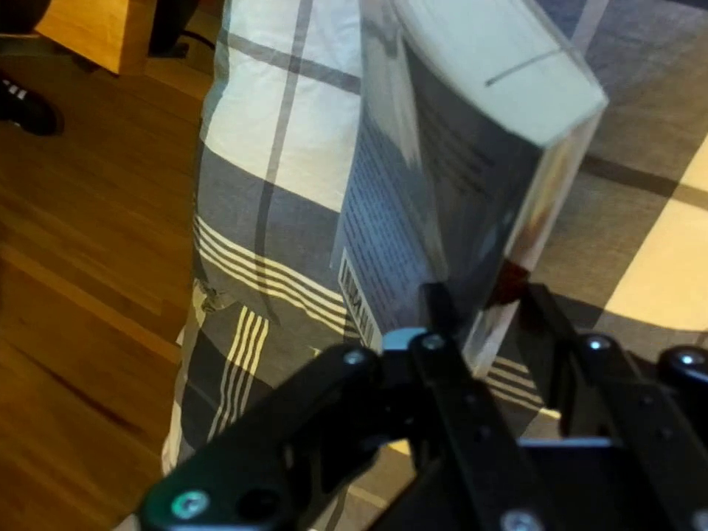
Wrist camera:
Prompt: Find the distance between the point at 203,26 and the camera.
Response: 120.4 cm

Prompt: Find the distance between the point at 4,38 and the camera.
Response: 44.9 cm

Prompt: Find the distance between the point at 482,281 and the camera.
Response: 15.5 cm

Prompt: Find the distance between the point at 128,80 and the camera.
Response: 138.2 cm

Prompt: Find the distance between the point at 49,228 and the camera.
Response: 168.0 cm

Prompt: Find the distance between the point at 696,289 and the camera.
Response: 30.1 cm

